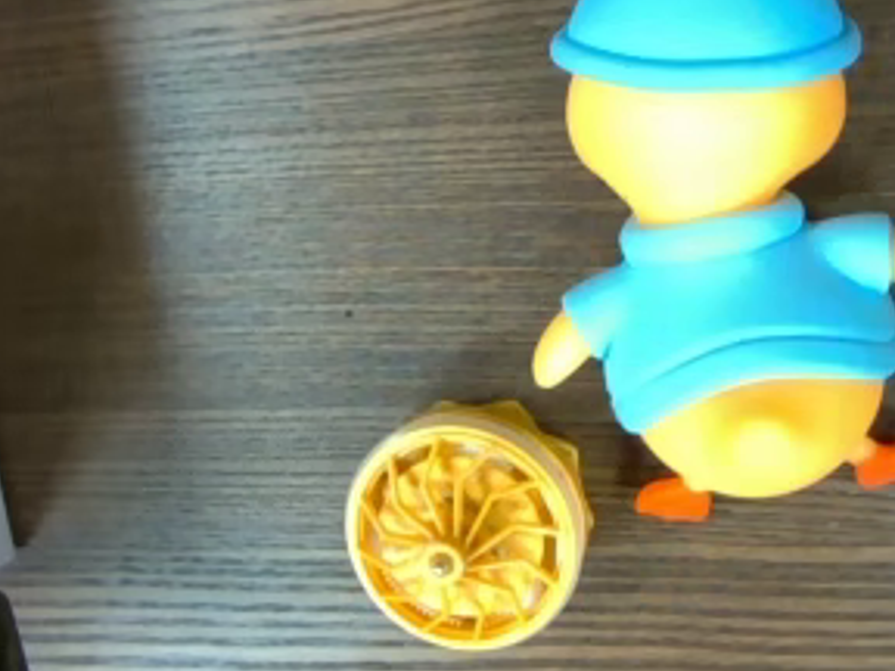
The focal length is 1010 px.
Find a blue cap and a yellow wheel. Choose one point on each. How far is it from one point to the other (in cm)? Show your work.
Blue cap: at (710, 7), depth ≈ 16.4 cm
Yellow wheel: at (464, 535), depth ≈ 20.8 cm
Gap across the image ≈ 10.6 cm
Depth gap = 20.8 - 16.4 = 4.4 cm
Straight-line distance = sqrt(gap across the image^2 + depth gap^2) = sqrt(10.6^2 + 4.4^2) = 11.5 cm
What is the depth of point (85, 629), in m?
0.259
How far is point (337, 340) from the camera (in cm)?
23.4
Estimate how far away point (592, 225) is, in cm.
21.9
